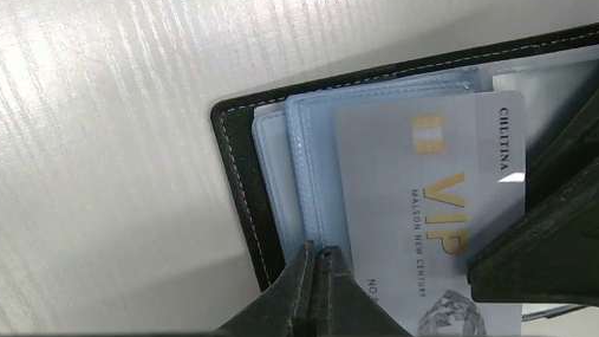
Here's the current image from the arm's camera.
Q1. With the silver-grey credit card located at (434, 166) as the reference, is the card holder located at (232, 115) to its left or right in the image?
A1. Left.

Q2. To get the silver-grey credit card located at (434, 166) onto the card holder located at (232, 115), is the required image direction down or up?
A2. Up.

